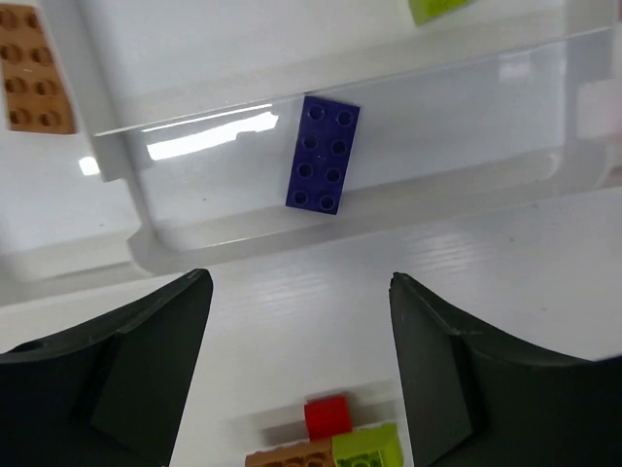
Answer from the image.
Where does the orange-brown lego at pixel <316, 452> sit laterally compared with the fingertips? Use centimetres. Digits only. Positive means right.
+1.0
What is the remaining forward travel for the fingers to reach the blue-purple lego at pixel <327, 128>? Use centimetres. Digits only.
10.1
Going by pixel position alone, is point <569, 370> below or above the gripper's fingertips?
below
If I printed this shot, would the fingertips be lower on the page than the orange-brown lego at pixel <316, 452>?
no
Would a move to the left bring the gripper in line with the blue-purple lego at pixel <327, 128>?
no
